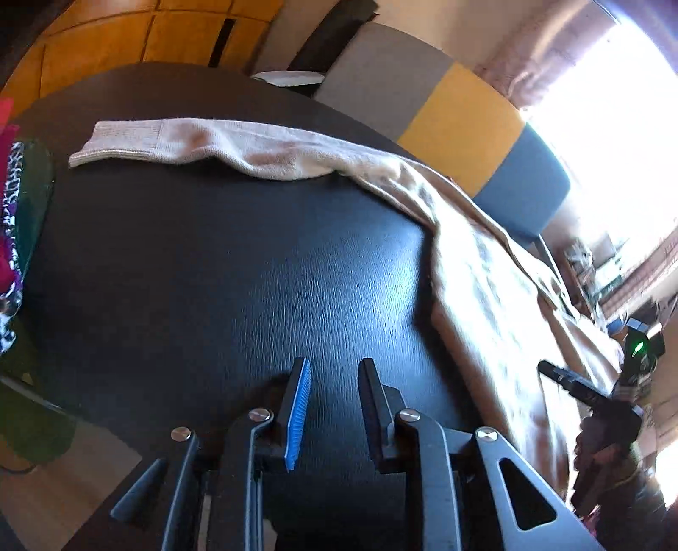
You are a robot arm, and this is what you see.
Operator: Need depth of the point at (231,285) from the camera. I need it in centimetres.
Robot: 15.7
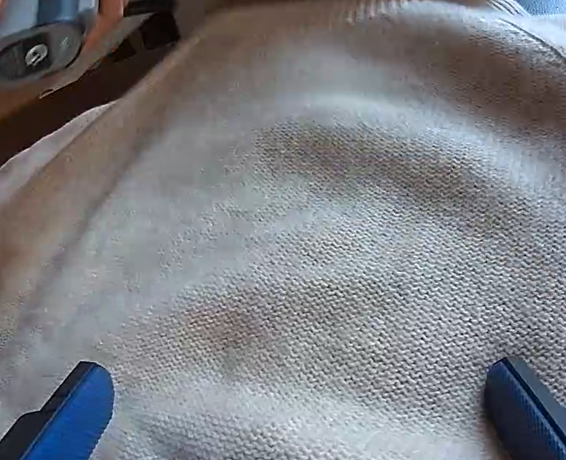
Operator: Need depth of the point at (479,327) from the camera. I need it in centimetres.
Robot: 11.3
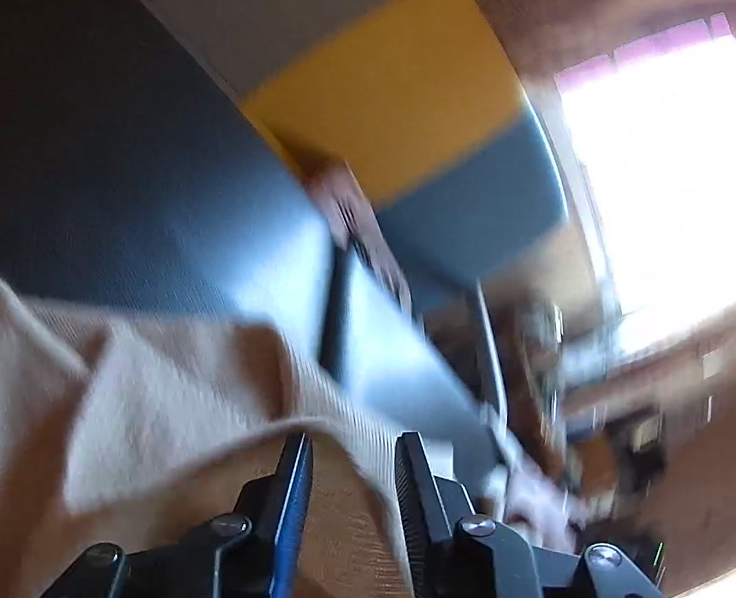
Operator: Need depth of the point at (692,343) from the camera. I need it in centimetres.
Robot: 139.7
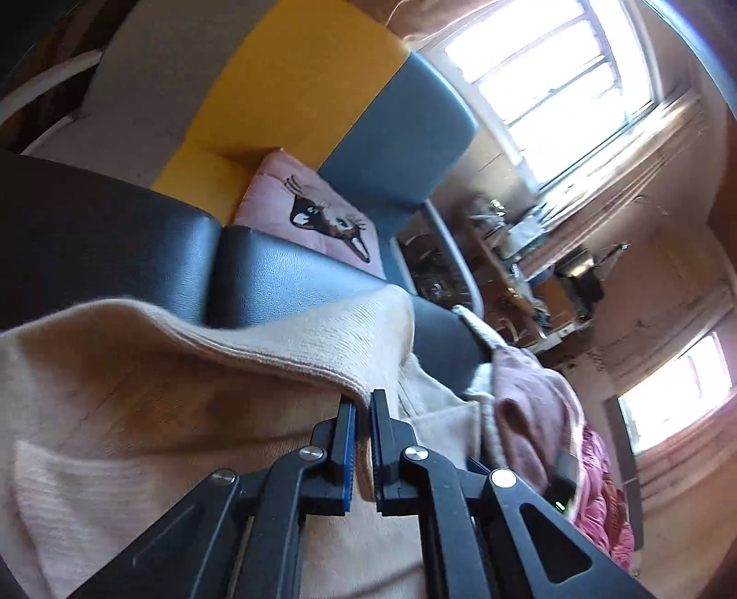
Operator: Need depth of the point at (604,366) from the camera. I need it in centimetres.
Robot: 194.3
